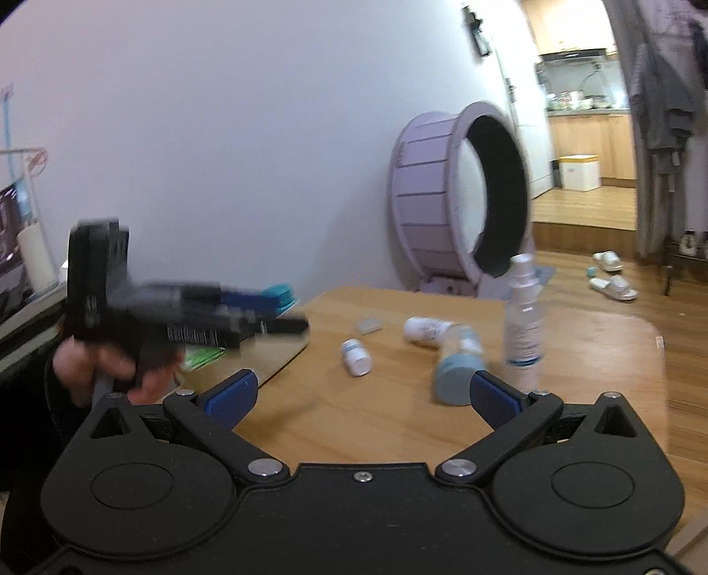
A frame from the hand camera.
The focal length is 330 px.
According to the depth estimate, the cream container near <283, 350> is 43.8 cm from the camera.
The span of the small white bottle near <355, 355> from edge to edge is 3.2 cm.
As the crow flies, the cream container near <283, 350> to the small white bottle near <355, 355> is 11.3 cm.
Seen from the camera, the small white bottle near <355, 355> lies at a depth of 38.4 cm.
